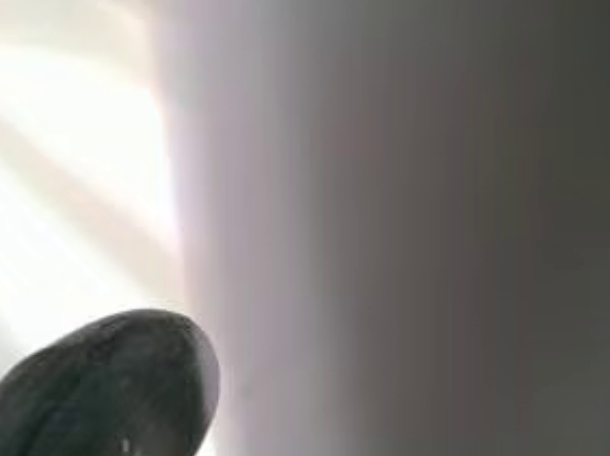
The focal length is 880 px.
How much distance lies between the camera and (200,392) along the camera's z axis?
0.097m

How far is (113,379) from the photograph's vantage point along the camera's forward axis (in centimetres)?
8.3

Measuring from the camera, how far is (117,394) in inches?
3.24

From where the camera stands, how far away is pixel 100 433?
0.076m
